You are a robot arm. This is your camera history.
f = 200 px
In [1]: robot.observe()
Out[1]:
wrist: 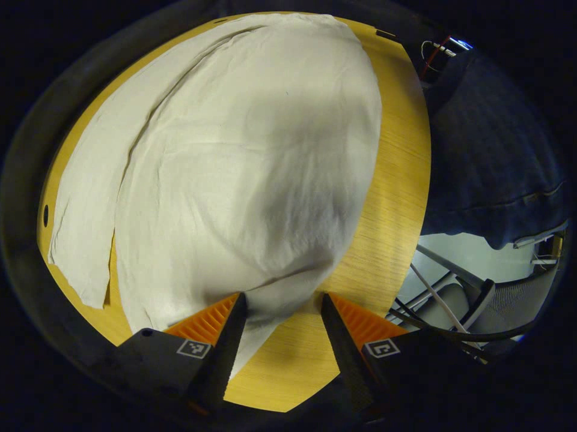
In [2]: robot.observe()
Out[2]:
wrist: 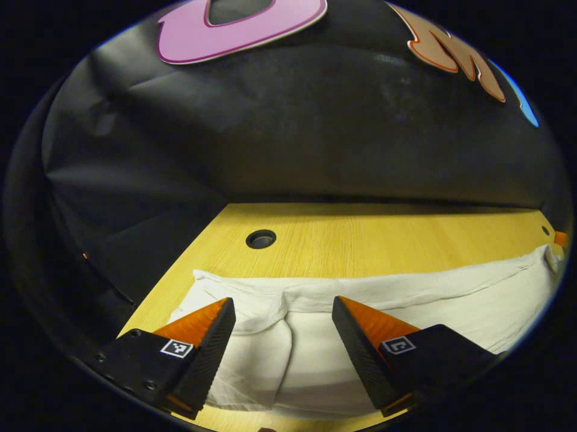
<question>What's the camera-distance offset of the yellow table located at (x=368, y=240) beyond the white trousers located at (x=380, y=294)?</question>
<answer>Approximately 3.8 inches.</answer>
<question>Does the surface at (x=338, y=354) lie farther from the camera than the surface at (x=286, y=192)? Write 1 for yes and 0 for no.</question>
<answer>0</answer>
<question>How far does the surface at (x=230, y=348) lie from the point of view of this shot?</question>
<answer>Roughly 5.9 inches.</answer>
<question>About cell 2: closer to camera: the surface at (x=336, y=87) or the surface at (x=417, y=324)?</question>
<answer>The surface at (x=417, y=324) is closest.</answer>
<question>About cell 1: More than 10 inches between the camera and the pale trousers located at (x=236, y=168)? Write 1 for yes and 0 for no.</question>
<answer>0</answer>
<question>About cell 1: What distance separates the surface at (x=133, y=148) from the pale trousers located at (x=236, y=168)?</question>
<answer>I'd say 5.9 inches.</answer>
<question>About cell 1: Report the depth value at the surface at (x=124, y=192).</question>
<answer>Around 6.1 inches.</answer>
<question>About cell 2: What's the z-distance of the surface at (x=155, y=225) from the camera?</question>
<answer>Looks like 14.9 inches.</answer>
